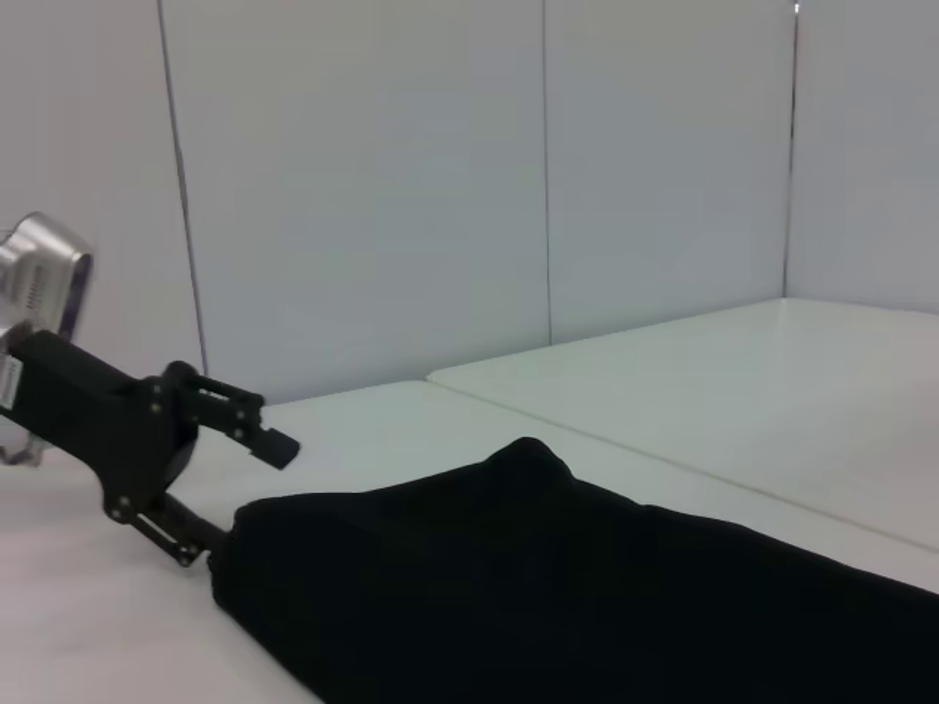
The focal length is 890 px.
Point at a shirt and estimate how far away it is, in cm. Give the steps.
Pixel: (589, 588)
Edges: (210, 570), (857, 570)
Span in the image = 857 − 210 = 647 px
True span ≈ 32.3 cm
Distance = focal length × true span ÷ span in the image = 890 × 32.3 ÷ 647 = 44.4 cm
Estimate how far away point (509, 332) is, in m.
0.975
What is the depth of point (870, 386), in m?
0.782
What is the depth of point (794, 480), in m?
0.565
